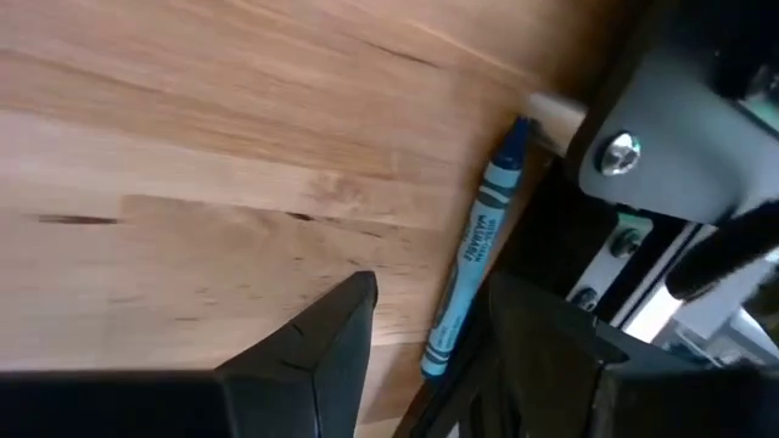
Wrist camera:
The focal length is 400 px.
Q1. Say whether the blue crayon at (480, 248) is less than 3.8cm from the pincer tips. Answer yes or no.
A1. yes

